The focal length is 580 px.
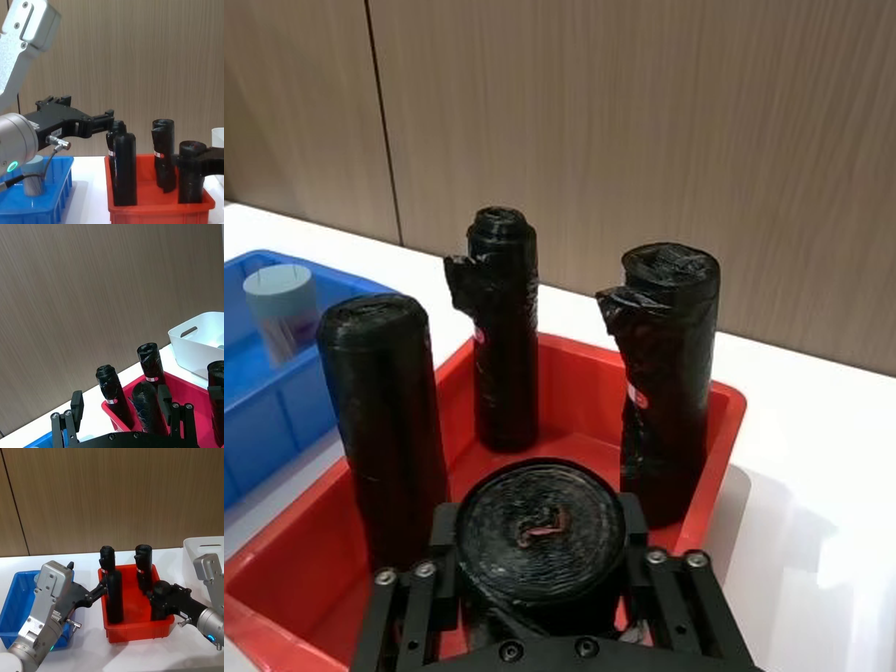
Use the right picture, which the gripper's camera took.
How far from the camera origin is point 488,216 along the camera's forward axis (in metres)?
0.323

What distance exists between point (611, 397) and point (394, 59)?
1.333 feet

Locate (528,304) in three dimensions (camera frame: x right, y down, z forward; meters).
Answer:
(-0.019, -0.018, 0.334)

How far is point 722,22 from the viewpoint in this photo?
412mm

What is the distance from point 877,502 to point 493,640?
1.042ft

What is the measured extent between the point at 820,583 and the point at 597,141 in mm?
368

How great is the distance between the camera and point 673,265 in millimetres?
268

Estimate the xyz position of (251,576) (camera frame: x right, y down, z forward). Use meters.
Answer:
(-0.132, 0.103, 0.235)

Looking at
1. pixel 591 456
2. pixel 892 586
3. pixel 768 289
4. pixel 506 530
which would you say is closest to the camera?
pixel 506 530

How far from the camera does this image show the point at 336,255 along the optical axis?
65.0cm

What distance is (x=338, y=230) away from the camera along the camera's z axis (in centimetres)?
70.6

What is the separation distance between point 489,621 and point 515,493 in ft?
0.096

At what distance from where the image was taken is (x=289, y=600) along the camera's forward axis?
0.850ft

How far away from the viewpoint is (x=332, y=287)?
1.485 ft

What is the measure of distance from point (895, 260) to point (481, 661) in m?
0.437

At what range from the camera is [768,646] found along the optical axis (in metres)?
0.288

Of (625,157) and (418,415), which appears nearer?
(418,415)

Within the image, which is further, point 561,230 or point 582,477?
point 561,230

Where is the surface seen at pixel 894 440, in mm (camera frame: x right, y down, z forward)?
(232, 73, 413)

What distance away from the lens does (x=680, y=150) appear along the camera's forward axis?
1.536 ft

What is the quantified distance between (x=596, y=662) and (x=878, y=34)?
0.417 m

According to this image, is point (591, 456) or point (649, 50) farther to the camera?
point (649, 50)

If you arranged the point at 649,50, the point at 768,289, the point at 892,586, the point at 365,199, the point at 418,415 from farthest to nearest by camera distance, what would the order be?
the point at 365,199, the point at 768,289, the point at 649,50, the point at 892,586, the point at 418,415
